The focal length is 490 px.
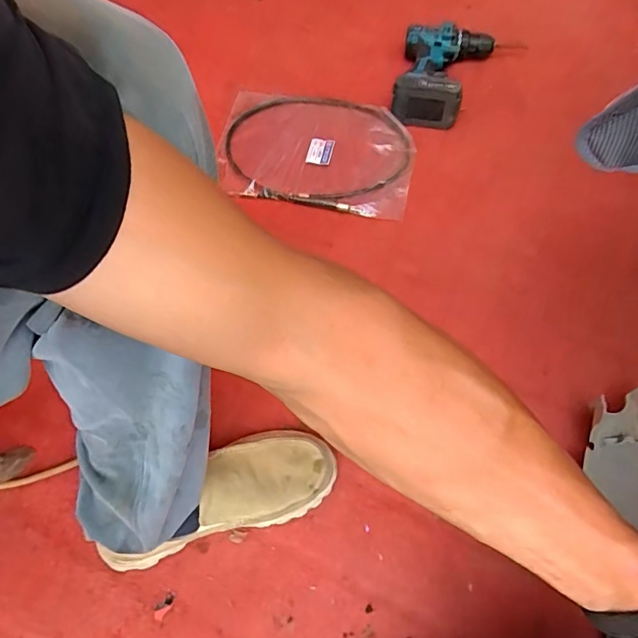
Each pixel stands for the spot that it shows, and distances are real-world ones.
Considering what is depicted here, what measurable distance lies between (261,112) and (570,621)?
88.1cm

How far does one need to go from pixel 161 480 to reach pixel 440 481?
0.833 feet

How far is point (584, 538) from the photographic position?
25.7cm

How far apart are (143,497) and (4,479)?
0.302 meters

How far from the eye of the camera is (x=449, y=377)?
24.9cm

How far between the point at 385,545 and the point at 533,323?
0.367m

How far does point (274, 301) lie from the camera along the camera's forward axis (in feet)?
0.757

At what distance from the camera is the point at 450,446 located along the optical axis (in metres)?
0.252

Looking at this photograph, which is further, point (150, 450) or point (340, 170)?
point (340, 170)

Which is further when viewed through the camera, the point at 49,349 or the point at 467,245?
the point at 467,245

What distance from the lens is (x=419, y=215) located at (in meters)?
0.759

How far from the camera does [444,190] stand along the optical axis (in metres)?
0.756

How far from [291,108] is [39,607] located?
0.831 m

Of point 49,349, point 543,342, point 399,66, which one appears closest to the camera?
point 49,349

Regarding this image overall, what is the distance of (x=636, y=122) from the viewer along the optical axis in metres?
0.487

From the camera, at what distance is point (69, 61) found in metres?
0.191

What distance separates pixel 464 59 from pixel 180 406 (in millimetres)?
838

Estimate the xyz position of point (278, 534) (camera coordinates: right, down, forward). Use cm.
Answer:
(-4.7, 25.2, 57.1)

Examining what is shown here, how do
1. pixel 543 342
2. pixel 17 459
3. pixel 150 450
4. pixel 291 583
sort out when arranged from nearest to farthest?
pixel 150 450 → pixel 291 583 → pixel 17 459 → pixel 543 342

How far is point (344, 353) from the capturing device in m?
0.242

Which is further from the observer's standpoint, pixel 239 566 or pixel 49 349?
pixel 239 566

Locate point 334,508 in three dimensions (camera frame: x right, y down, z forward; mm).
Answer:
(19, 226, 582)

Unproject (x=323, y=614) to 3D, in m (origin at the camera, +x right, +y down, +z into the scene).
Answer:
(0.005, 0.325, 0.536)
